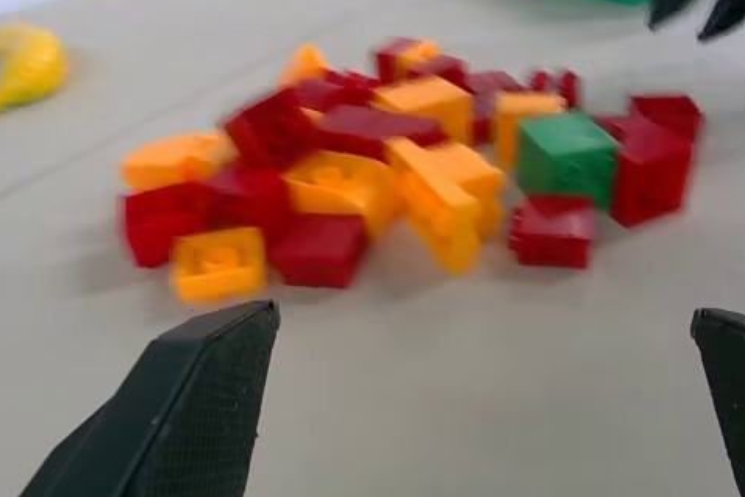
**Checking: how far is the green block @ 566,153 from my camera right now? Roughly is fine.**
25 centimeters

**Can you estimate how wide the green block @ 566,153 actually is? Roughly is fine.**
4 centimeters

